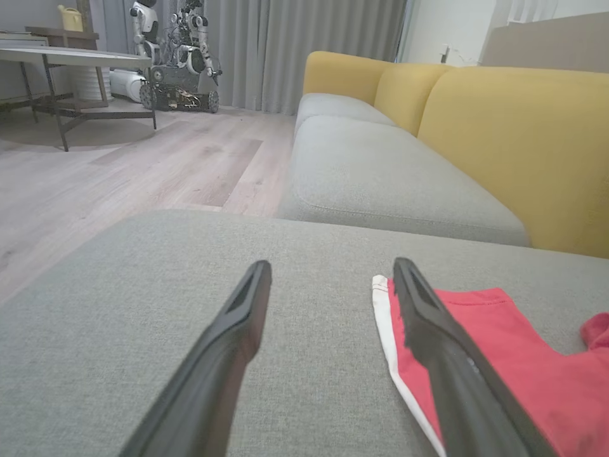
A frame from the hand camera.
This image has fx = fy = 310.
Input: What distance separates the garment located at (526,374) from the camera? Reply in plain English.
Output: Roughly 0.21 metres.
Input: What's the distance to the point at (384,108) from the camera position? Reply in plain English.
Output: That's 2.22 metres.
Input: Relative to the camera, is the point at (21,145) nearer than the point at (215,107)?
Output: yes
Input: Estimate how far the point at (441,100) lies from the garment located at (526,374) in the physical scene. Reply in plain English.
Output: Approximately 1.38 metres.
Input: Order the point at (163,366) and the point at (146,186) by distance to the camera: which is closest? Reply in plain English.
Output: The point at (163,366), I think.
